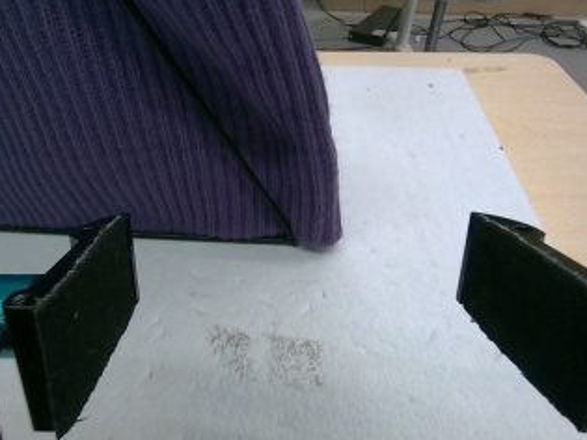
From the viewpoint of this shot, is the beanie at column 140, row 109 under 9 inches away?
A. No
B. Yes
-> B.
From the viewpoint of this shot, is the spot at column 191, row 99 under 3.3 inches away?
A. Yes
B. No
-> B.
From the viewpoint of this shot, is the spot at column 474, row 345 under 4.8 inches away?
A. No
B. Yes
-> A.
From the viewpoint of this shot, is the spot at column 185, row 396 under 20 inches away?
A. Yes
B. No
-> A.
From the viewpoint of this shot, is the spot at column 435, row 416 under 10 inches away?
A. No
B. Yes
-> B.
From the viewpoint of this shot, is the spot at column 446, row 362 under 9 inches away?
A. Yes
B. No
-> A.
